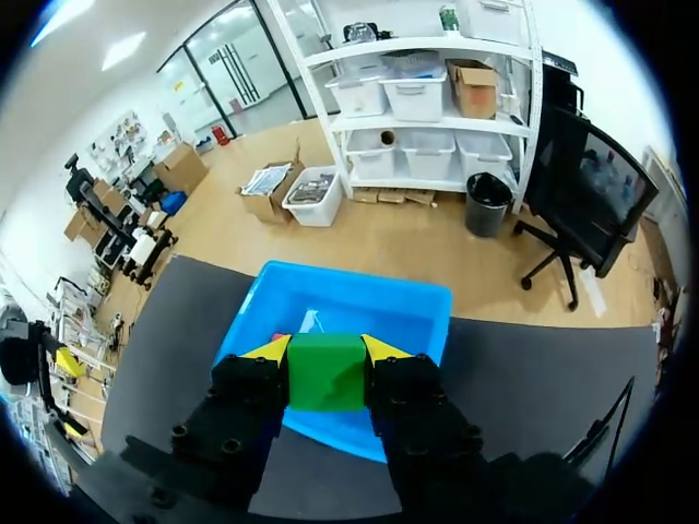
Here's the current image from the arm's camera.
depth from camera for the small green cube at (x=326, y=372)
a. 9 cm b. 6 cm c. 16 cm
a.
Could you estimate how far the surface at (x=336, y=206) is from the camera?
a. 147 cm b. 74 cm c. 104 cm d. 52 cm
a.
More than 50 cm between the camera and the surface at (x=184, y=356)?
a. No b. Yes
a.
